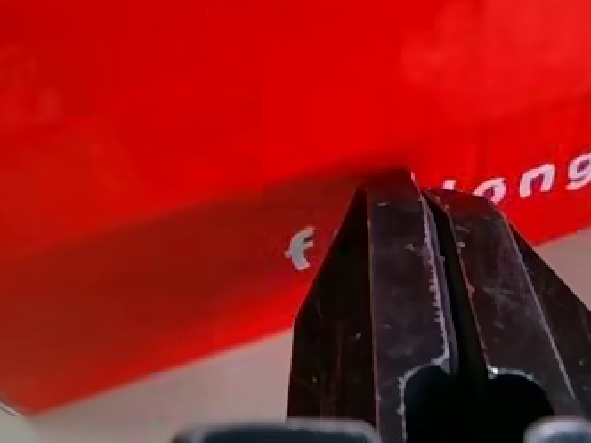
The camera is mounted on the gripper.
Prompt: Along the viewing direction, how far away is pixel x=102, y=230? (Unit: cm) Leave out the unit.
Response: 8.7

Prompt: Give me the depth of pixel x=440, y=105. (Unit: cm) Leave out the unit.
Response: 8.6

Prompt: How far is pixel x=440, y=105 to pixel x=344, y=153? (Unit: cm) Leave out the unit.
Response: 1.3

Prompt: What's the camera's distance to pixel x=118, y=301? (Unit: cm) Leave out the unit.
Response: 10.3

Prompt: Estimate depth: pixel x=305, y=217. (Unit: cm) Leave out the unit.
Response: 9.8

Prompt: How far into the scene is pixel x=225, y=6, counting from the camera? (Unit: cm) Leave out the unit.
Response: 6.9

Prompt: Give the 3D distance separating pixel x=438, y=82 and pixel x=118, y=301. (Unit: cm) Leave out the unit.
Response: 5.4

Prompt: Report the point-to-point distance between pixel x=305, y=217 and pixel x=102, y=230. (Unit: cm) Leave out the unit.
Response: 2.7

